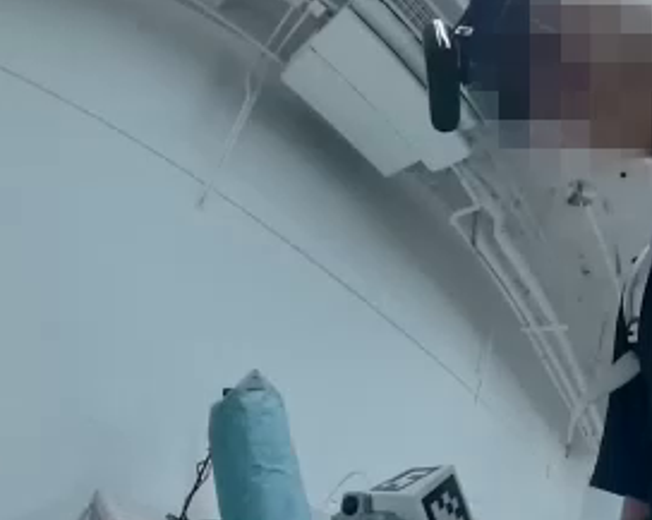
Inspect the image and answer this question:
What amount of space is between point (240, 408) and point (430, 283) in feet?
8.20

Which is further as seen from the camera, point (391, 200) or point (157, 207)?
point (391, 200)

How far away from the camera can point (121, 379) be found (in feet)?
3.73

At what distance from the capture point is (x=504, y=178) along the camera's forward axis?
2458 mm

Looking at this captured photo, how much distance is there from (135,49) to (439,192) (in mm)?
2169

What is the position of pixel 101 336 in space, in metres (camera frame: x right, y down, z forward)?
(-0.815, 0.262, 1.136)

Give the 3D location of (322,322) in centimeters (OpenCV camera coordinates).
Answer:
(-1.2, 31.4, 185.7)

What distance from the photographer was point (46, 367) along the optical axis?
971 millimetres

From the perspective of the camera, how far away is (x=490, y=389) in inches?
114.29

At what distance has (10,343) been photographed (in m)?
0.91

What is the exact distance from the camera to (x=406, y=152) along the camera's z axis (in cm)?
208.7

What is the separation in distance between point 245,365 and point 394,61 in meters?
1.55

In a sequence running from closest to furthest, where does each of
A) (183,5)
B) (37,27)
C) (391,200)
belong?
(37,27), (183,5), (391,200)

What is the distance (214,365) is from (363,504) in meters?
1.26

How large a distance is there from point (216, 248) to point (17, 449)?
1.16 metres

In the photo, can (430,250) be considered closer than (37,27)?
No

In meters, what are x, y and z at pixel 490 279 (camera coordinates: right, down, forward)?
(1.455, 0.132, 3.286)

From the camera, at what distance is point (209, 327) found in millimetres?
1442

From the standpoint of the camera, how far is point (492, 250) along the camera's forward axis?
2411 millimetres

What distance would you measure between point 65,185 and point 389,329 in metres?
1.85

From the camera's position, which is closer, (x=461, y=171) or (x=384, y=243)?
(x=461, y=171)

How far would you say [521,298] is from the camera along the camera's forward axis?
2.63 meters

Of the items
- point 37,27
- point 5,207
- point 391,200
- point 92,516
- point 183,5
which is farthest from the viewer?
point 391,200
